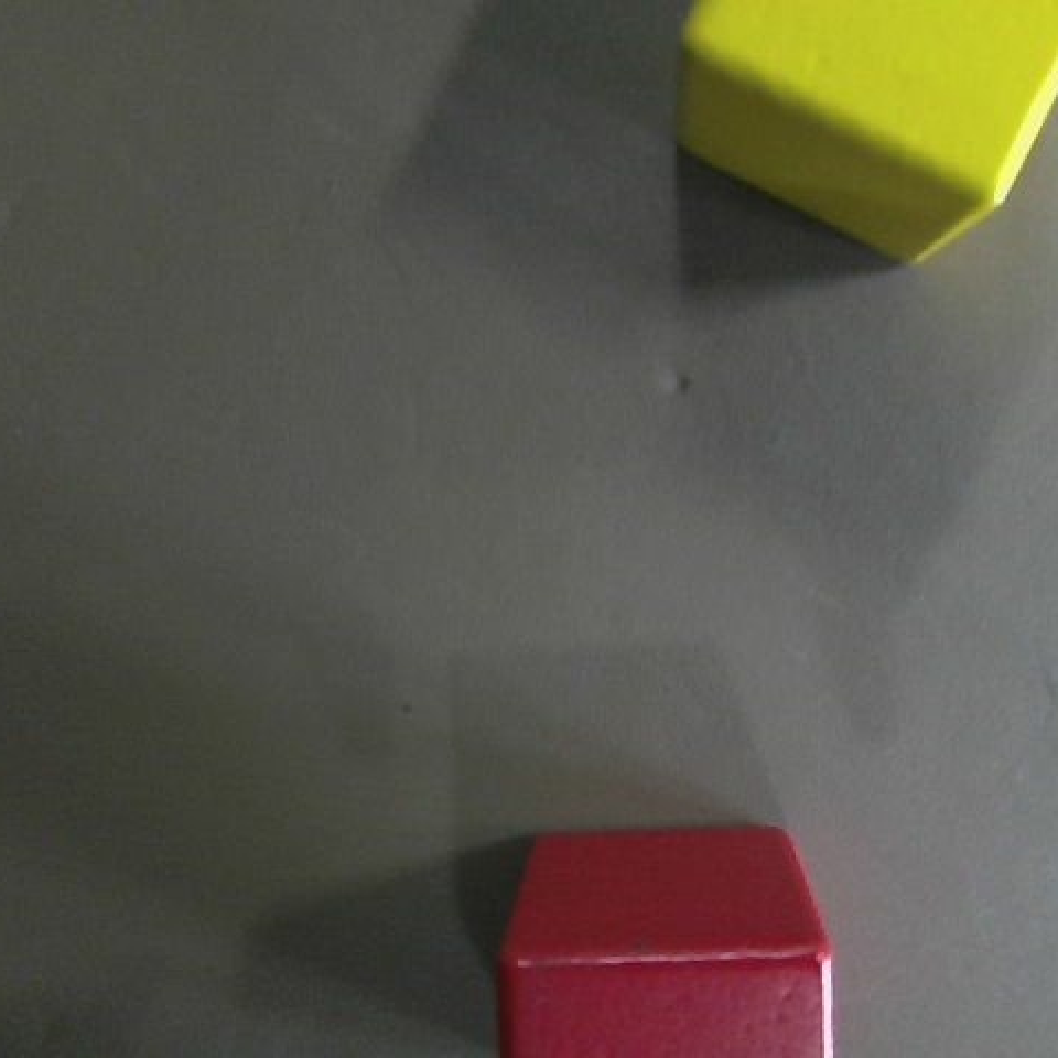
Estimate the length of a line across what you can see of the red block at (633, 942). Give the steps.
Actual size ≈ 4.8 cm
Endpoints: (505, 942), (827, 942)
Size in the image = 827 - 505 = 322 px
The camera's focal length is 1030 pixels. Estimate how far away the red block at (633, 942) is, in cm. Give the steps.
Distance = focal length · actual size / size in the image = 1030 · 4.8 / 322 = 15.4 cm
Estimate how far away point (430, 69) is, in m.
0.184
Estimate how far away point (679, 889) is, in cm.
16.9
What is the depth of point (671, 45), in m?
0.185
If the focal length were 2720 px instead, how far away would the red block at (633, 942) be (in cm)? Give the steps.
Distance = focal length · actual size / size in the image = 2720 · 4.8 / 322 = 40.5 cm
